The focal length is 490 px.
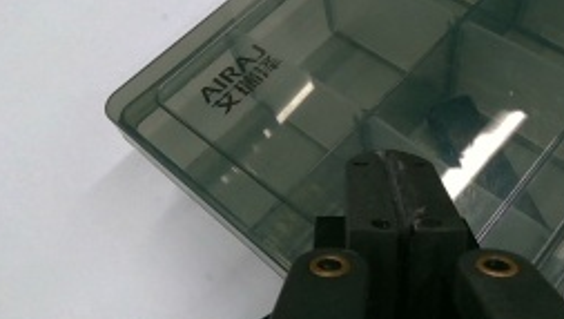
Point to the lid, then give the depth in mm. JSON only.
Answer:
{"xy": [460, 59], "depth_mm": 167}

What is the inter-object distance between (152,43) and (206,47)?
0.258 feet

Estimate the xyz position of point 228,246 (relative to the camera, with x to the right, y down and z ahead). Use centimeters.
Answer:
(-1.9, 3.2, 18.0)

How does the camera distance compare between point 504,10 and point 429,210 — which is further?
point 504,10

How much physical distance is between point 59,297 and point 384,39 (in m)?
0.158

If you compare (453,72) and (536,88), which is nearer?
(536,88)

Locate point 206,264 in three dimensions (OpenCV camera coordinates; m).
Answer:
(-0.027, 0.038, 0.179)

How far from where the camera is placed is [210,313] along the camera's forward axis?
0.169 metres

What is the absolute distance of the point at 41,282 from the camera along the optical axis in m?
0.191

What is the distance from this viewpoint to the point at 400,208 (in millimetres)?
89

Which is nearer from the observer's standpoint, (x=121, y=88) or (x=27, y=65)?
(x=121, y=88)

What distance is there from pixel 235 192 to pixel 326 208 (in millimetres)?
27

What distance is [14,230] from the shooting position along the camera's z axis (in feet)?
0.675

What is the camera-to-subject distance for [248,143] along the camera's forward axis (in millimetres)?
152

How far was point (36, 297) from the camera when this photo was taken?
18.8 centimetres

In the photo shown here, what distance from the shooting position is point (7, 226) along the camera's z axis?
20.8 cm

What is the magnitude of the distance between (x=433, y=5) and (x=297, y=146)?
0.068 m

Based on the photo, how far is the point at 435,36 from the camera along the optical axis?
171 mm
